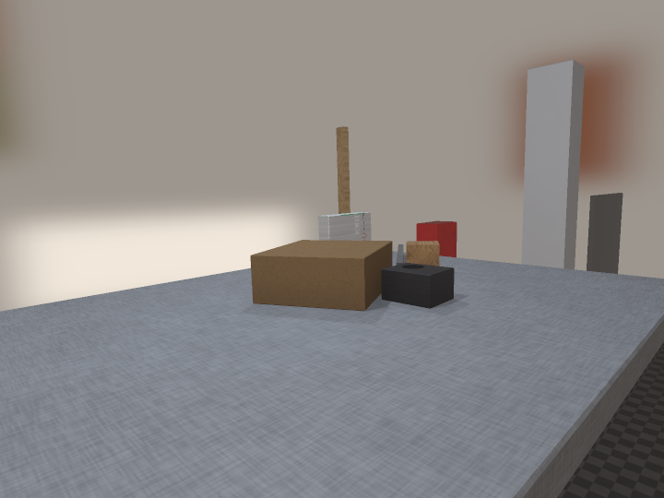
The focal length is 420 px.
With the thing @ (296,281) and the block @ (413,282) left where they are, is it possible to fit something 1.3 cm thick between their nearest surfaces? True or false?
False

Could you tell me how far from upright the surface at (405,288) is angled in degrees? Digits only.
0

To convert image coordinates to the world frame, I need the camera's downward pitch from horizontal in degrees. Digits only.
8

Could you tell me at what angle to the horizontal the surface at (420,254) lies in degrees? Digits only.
90

